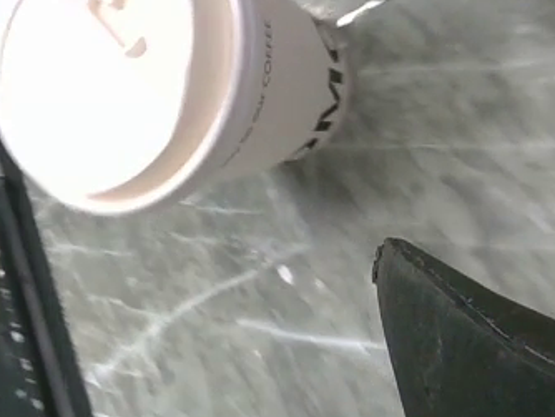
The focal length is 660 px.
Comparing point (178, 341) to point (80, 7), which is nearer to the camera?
point (80, 7)

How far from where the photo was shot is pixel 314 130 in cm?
23.8

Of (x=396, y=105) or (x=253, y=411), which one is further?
(x=253, y=411)

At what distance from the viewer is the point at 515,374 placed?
8.7 cm

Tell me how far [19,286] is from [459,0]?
10.66 inches

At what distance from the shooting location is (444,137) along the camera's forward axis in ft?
0.808

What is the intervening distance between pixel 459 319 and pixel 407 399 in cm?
3.5

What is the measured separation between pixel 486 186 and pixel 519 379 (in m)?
0.164

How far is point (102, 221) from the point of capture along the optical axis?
12.83 inches

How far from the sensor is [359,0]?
0.845 ft

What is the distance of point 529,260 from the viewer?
0.776 feet

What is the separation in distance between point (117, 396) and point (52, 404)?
5.3 cm

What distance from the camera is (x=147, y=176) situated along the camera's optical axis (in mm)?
163

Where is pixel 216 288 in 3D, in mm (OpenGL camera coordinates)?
(-28, -36, -296)

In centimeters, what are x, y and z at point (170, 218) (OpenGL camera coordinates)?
(-5.1, -0.5, -30.6)

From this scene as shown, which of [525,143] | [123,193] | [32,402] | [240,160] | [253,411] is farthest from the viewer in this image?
[32,402]

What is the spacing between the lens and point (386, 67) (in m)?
0.254

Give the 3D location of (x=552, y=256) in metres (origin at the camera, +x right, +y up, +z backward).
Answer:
(0.093, -0.016, -0.233)

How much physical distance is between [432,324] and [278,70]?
0.091 m

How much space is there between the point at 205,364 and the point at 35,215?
0.129 meters

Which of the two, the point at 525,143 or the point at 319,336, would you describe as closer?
the point at 525,143

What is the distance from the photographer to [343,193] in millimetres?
266

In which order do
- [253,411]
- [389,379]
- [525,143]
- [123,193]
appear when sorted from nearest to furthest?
[123,193] < [525,143] < [389,379] < [253,411]
